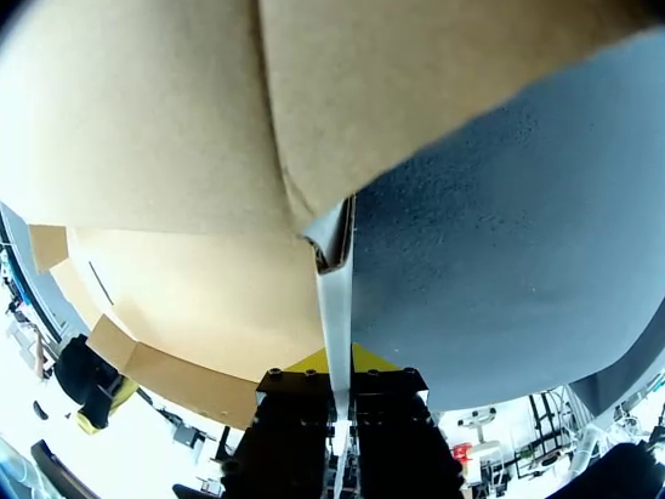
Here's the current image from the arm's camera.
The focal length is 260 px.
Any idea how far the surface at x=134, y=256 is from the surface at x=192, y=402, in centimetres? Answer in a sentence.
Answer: A straight line from the surface at x=134, y=256 to the surface at x=192, y=402 would be 10.0 cm long.
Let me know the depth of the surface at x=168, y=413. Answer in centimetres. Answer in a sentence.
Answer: Measured from the camera, the surface at x=168, y=413 is 338.7 cm away.
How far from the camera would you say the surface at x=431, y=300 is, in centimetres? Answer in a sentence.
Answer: Relative to the camera, the surface at x=431, y=300 sits at a depth of 13.1 cm.
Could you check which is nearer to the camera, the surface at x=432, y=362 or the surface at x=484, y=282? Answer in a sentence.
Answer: Of the surface at x=432, y=362 and the surface at x=484, y=282, the one in front from the camera's view is the surface at x=484, y=282.
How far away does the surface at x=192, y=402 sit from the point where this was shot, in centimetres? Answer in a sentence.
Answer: From the lens, the surface at x=192, y=402 is about 12.9 cm away.
